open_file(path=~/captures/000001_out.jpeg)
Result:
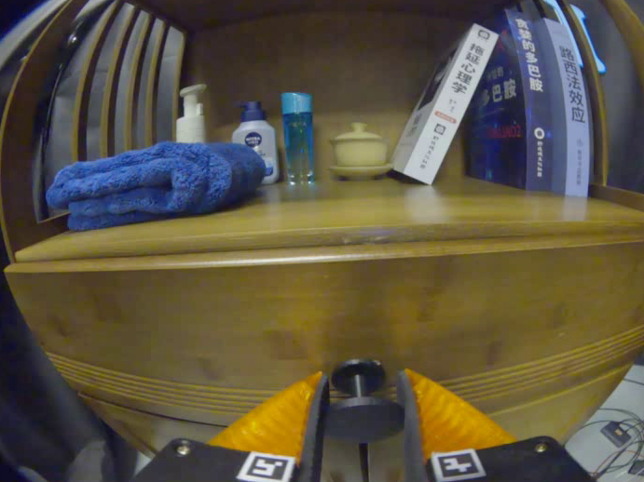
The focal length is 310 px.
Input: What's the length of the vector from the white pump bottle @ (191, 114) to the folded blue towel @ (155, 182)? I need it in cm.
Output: 26.0 cm.
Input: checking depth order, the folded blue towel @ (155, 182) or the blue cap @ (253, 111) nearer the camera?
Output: The folded blue towel.
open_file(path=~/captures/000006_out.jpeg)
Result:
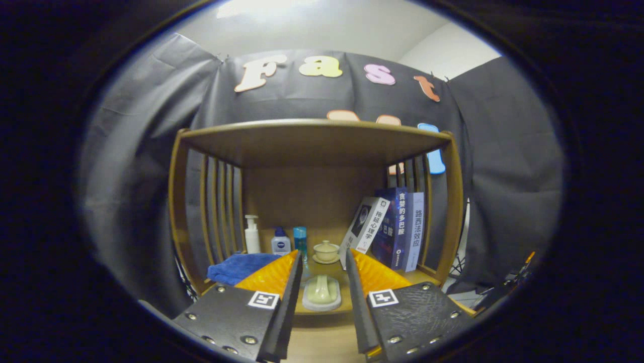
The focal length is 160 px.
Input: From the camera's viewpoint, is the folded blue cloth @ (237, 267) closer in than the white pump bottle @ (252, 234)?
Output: Yep.
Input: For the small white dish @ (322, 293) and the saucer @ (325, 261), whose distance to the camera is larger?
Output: The saucer.
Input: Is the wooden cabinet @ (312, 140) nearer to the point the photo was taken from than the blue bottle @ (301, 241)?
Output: Yep.
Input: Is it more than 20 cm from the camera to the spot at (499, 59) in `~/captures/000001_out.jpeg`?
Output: Yep.
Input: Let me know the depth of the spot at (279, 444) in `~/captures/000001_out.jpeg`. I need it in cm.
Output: 7.6 cm.
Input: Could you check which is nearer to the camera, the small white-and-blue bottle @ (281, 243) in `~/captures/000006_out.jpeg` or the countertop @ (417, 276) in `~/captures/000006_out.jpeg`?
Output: The countertop.
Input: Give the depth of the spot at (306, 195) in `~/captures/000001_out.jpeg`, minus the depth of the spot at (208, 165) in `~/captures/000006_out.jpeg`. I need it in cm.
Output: -7.0 cm.
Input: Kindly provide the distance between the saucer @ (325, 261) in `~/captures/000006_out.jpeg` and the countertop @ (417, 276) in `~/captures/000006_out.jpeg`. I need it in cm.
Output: 27.3 cm.
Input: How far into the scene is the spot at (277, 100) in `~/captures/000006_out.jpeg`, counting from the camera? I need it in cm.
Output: 63.9 cm.
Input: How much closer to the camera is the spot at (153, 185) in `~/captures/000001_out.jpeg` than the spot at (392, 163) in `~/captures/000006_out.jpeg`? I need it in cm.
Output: 31.8 cm.
